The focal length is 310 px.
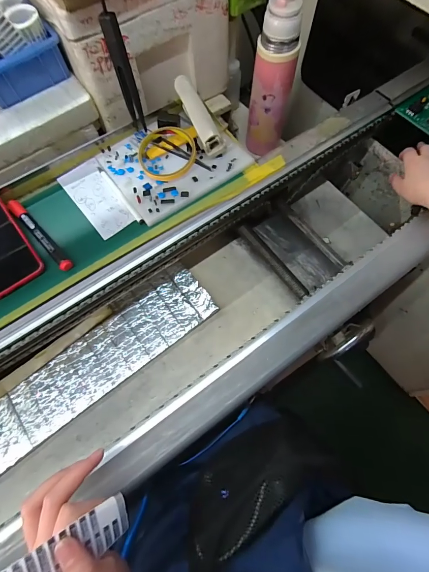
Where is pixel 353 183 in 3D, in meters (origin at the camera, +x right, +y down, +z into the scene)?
(0.301, -0.222, 0.662)

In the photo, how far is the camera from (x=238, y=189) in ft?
1.459

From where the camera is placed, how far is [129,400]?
0.447m

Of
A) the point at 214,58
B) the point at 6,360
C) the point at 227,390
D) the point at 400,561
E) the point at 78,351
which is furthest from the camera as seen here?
the point at 214,58

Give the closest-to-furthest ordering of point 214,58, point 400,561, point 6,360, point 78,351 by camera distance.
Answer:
point 400,561 → point 6,360 → point 78,351 → point 214,58

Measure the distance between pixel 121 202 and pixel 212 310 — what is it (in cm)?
21.1

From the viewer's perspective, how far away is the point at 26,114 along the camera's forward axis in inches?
17.96

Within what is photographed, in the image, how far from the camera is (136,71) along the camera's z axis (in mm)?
462

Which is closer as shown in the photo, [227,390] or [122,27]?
[227,390]

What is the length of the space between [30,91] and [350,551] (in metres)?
0.663

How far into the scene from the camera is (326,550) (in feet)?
0.797

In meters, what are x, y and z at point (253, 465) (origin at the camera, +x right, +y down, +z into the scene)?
(0.048, 0.221, 0.376)

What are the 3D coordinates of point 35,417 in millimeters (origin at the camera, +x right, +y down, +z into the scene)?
(-252, 186, 431)

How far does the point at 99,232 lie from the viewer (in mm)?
420

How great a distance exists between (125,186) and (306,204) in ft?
1.067

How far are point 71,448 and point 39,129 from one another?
1.537 ft

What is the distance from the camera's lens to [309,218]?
1.835ft

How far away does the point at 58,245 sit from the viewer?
16.17 inches

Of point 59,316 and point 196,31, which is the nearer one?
point 59,316

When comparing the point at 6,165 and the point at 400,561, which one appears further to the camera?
the point at 6,165

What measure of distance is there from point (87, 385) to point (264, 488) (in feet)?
0.899

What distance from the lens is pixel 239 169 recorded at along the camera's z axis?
0.449 metres

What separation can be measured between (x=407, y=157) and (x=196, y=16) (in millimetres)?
376
